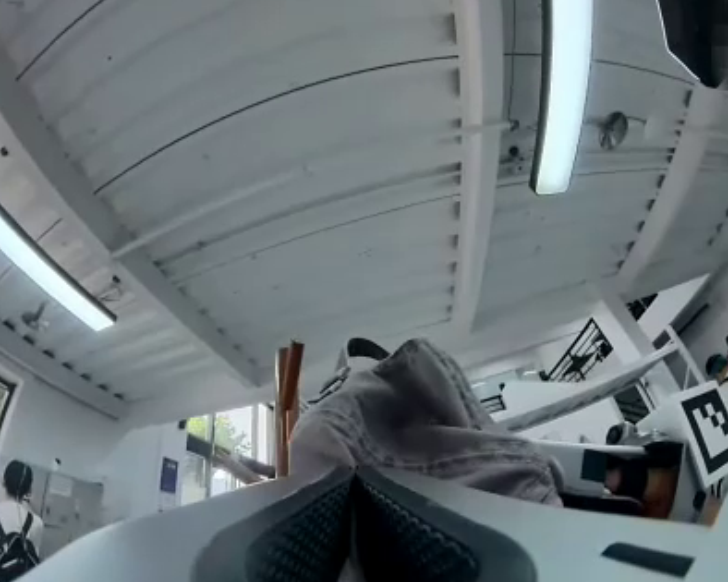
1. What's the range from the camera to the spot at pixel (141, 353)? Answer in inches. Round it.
It's about 79 inches away.
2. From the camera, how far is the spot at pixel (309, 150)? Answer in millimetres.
It's 1281 millimetres away.
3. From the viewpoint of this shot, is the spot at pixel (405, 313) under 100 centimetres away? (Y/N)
N
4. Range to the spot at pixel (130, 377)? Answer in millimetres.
The depth is 2216 millimetres.
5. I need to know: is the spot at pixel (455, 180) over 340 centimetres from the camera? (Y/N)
N
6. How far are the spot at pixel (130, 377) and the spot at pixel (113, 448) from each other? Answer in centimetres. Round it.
Roughly 97 centimetres in a straight line.
